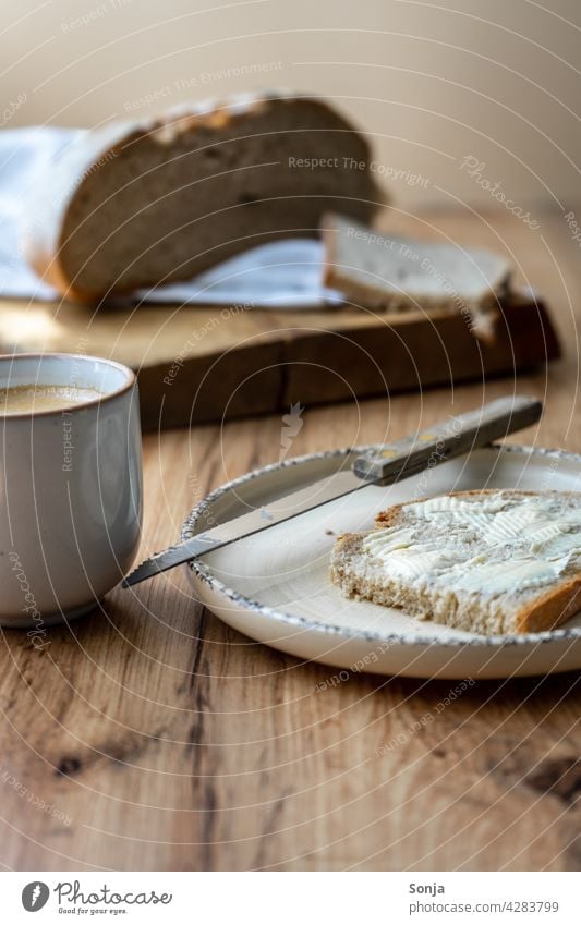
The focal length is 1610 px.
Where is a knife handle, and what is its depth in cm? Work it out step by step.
Location: (447, 439)
Edge pixels: (355, 474), (541, 402)
Apparent size = √((541 − 355)² + (474 − 402)²) = 199 px
Physical size ≈ 8.9 cm
Distance = focal length × physical size ÷ apparent size = 1610 × 8.9 ÷ 199 = 72.0 cm
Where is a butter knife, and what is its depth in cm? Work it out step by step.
Location: (361, 477)
Edge pixels: (125, 579), (541, 402)
Apparent size = √((541 − 125)² + (579 − 402)²) = 452 px
Physical size ≈ 19.7 cm
Distance = focal length × physical size ÷ apparent size = 1610 × 19.7 ÷ 452 = 70.2 cm
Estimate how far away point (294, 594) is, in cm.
63.3
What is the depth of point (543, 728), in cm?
57.5
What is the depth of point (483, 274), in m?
0.966
